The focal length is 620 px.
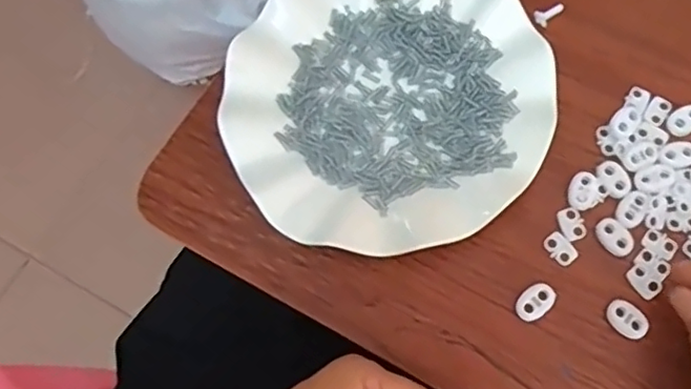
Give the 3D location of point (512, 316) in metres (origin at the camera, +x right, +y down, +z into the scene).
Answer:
(0.090, 0.066, 0.324)

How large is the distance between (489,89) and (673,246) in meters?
0.137

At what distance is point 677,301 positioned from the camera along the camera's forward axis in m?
0.282

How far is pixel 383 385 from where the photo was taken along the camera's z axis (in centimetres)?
28.4

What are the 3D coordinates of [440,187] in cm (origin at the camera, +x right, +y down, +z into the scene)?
(5.4, -0.4, 34.7)

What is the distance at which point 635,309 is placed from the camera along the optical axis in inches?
12.28

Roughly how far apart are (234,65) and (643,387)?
287 mm

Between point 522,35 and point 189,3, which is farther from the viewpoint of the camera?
point 189,3

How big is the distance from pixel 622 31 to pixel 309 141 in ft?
0.676

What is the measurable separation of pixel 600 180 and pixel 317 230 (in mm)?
161

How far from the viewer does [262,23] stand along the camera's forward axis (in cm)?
38.6

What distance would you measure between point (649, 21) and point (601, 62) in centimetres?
4.6

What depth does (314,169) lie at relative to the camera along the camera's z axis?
1.178 feet

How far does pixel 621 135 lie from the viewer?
0.342 m

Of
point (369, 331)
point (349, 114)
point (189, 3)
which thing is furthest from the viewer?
point (189, 3)

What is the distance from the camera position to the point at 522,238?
1.107ft

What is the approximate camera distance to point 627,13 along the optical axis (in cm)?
37.4

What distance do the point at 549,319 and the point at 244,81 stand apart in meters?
0.218

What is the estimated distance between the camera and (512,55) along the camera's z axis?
0.359 metres

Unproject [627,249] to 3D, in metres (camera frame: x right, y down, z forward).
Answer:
(0.155, 0.030, 0.323)

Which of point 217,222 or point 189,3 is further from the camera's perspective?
point 189,3

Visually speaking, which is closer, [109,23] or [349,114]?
[349,114]

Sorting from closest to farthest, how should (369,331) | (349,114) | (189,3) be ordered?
1. (369,331)
2. (349,114)
3. (189,3)
